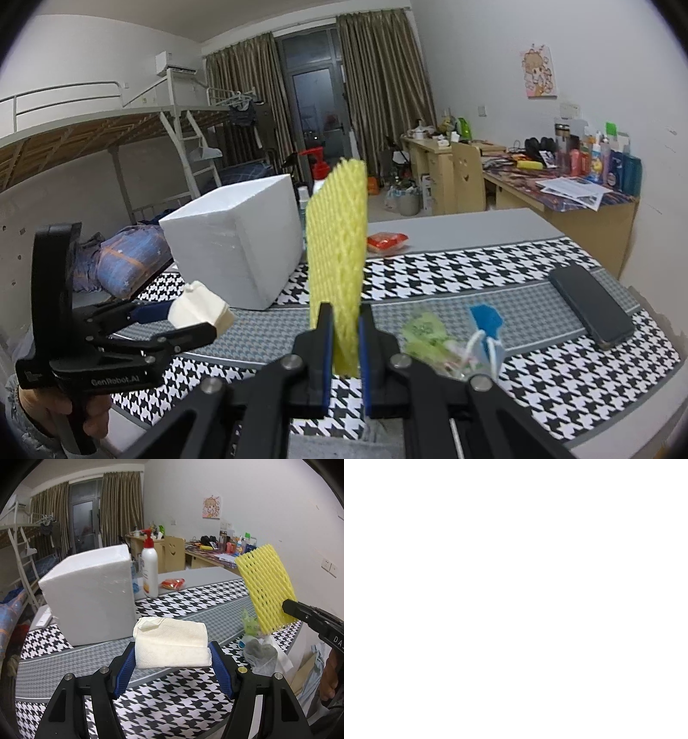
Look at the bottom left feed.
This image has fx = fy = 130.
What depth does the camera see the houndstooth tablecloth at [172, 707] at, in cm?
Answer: 15.8 cm
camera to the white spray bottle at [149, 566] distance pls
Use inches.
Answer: 13.4 in
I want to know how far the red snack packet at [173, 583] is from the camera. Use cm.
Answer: 43.6 cm
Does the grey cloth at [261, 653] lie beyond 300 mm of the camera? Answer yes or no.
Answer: no
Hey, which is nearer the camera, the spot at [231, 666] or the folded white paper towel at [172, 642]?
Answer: the spot at [231, 666]
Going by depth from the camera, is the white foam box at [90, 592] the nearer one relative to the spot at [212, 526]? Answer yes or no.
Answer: yes
